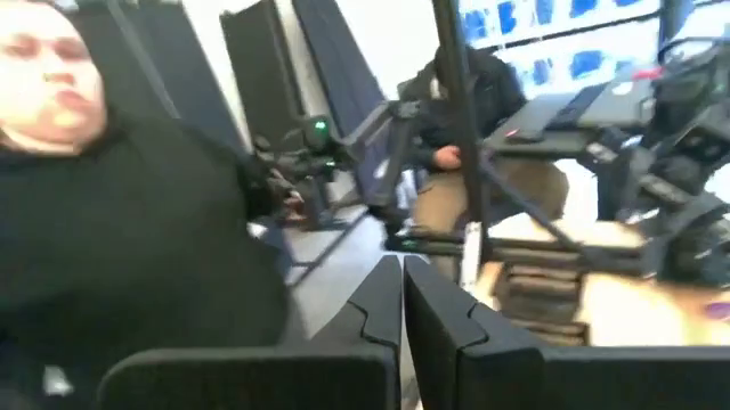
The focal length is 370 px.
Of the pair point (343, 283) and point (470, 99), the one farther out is point (343, 283).
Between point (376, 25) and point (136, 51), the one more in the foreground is point (136, 51).
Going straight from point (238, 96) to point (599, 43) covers 2.95 metres.
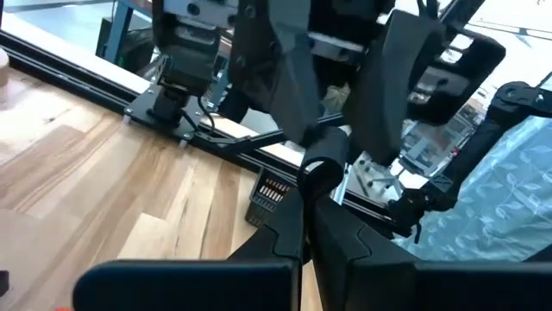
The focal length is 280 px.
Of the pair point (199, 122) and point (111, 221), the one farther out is point (199, 122).
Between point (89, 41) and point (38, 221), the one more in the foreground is point (38, 221).
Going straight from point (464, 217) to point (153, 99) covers 2.01 metres.
